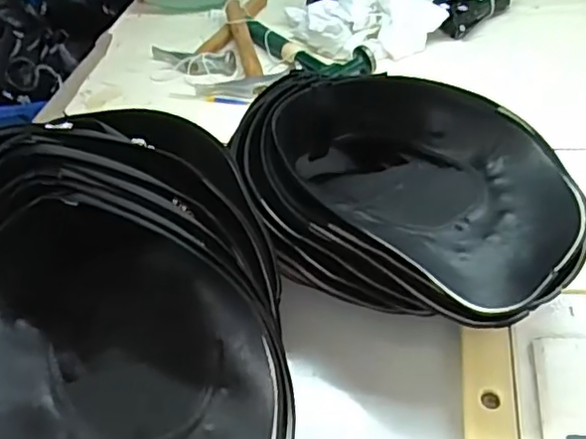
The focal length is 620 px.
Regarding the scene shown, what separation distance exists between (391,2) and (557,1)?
0.835 feet

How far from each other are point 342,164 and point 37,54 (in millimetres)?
680

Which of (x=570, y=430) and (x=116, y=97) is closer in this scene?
(x=570, y=430)

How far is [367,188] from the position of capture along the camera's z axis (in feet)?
1.54

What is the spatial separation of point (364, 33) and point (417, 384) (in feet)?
1.84

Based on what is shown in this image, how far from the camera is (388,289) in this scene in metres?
0.40

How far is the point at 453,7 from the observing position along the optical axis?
0.82 m

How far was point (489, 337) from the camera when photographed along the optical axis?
40.7 cm

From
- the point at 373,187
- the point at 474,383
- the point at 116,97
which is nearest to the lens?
the point at 474,383

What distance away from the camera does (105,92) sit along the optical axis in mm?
845

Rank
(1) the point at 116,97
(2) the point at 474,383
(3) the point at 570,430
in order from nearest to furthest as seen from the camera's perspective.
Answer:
(3) the point at 570,430
(2) the point at 474,383
(1) the point at 116,97

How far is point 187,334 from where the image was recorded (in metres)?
0.40

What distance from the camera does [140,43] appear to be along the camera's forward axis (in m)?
0.95

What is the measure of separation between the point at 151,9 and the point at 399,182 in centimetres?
75.4

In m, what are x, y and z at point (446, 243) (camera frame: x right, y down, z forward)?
(0.097, 0.015, 0.394)

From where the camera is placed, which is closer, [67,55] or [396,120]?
[396,120]

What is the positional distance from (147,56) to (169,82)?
0.09 metres

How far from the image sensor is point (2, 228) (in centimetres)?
37.4

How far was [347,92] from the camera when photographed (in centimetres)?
48.8

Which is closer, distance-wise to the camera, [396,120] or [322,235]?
[322,235]

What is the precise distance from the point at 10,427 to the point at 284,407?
0.523ft

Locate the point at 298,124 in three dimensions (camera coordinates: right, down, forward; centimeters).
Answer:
(0.4, -7.6, 49.4)

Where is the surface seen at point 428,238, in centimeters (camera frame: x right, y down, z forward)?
(8.7, 1.2, 39.8)
